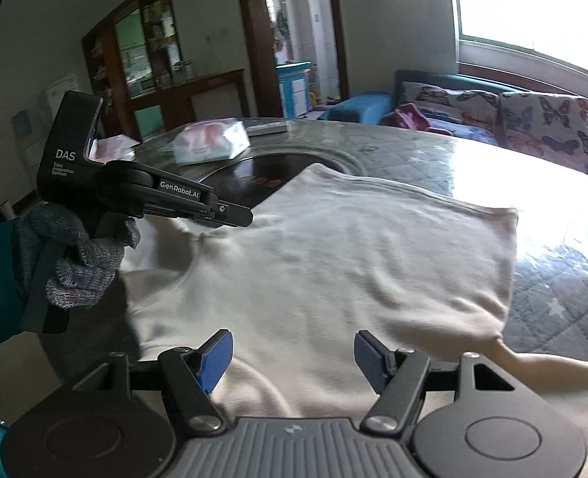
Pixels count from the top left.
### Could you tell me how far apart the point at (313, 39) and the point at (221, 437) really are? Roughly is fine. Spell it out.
four thousand six hundred forty-five millimetres

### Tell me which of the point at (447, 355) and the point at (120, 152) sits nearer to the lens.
the point at (447, 355)

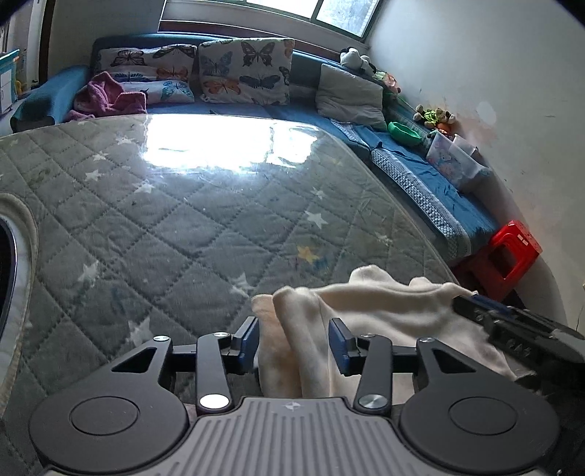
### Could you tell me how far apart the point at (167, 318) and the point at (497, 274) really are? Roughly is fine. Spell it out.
one thousand seven hundred twenty-one millimetres

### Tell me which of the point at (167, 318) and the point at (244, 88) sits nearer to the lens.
the point at (167, 318)

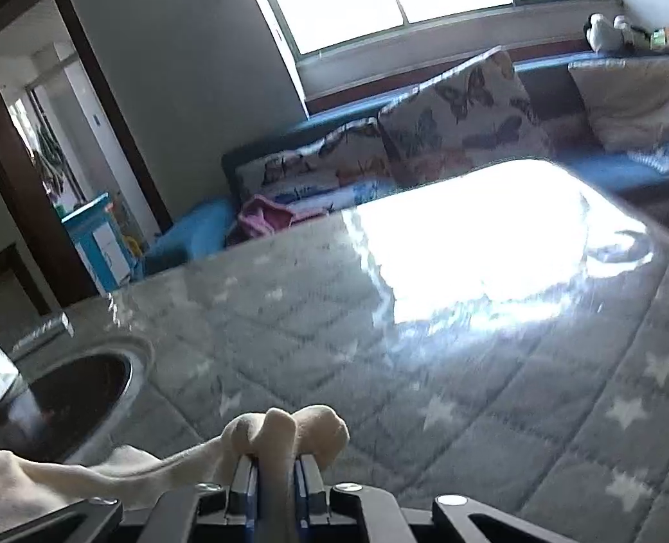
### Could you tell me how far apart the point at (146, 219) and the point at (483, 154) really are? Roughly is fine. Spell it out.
three thousand four hundred seventy-eight millimetres

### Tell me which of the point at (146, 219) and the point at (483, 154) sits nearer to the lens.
the point at (483, 154)

